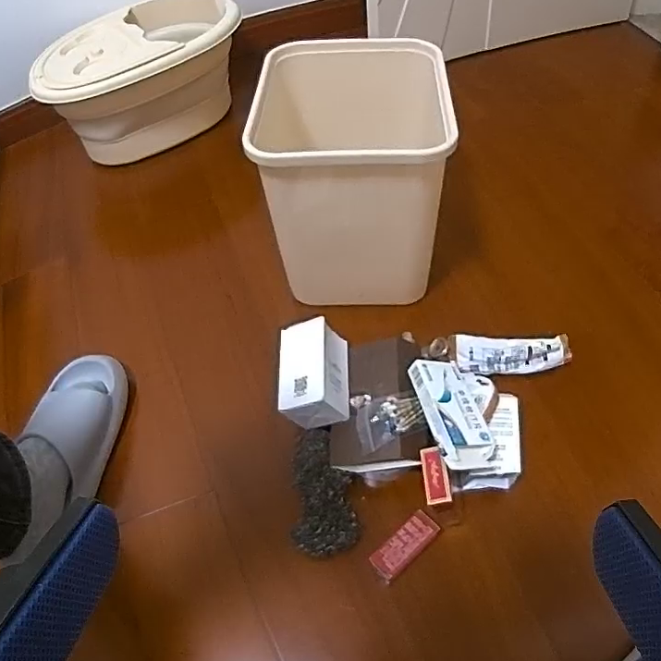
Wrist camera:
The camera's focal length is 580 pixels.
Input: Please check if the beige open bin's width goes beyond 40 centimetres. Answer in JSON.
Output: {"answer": false}
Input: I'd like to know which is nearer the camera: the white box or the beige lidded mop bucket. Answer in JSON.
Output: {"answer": "white box"}
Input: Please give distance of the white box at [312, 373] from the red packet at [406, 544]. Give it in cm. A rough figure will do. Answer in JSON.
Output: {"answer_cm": 19}
